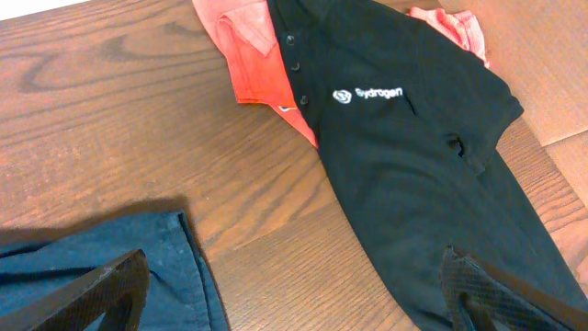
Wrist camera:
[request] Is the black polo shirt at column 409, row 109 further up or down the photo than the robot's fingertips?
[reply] The black polo shirt at column 409, row 109 is further up in the photo.
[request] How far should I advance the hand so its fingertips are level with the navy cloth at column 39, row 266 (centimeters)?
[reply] In the gripper's forward direction, the gap from the tips to the navy cloth at column 39, row 266 measures 12.4 cm.
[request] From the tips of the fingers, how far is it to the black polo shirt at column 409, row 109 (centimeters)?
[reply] From the end effector fingertips to the black polo shirt it is 31.5 cm.
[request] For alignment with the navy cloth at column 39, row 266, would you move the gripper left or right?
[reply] With respect to the fingers, the navy cloth at column 39, row 266 is located on the left.
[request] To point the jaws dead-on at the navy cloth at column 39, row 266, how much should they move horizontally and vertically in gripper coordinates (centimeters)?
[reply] The in-plane displacement from the gripper axis to the navy cloth at column 39, row 266 amounts to 22.0 cm to the left and 11.6 cm down.
